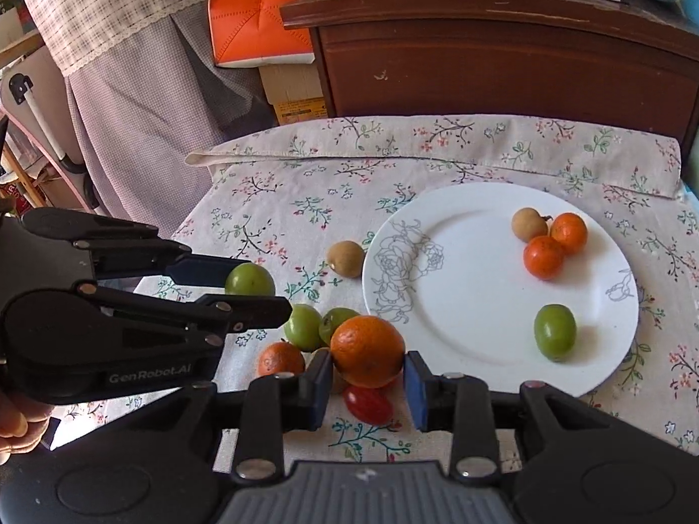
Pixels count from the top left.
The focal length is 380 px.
### Which image half, left or right, should the arm drop a lid in so it is on the other side from the green fruit @ (553, 328)?
left

### To drag a cursor across this photo from the green fruit @ (553, 328) to the orange @ (366, 346), which way would you move the mouse, right or left?
left

### If an ultrasonic sensor beside the lens pinged both, which echo would return last: the orange @ (366, 346) or the green fruit @ (553, 328)?
the green fruit

### Of the statements the orange @ (366, 346) is nearer or the green fruit @ (553, 328) is nearer, regarding closeness to the lens, which one holds?
the orange is nearer

